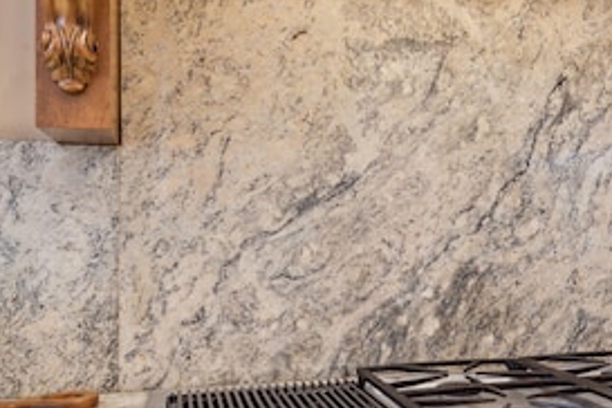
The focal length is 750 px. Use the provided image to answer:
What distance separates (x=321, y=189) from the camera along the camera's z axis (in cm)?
152

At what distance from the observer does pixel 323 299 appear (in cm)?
151

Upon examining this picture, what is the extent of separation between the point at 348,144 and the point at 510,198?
0.38 metres

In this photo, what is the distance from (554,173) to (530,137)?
0.33 ft

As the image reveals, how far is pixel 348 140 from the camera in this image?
154cm

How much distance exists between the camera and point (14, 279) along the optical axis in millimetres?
1426

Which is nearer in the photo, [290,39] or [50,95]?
[50,95]

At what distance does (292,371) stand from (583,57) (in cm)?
95

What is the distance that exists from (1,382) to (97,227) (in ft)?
1.02

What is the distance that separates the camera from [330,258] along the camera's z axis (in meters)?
1.51

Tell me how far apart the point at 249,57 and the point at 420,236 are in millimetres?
490

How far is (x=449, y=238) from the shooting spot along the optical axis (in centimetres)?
156

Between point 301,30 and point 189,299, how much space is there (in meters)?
0.57

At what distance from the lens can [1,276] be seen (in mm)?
1423

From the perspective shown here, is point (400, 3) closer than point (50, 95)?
No

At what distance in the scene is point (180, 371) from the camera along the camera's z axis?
146 centimetres

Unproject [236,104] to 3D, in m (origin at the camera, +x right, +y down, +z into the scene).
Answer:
(-0.12, -0.19, 1.50)

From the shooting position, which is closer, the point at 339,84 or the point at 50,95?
the point at 50,95

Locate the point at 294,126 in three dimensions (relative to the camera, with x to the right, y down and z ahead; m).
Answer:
(-0.01, -0.15, 1.52)

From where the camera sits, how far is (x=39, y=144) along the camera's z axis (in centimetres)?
145

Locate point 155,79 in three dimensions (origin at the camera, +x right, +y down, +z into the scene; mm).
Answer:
(-267, -229, 1485)
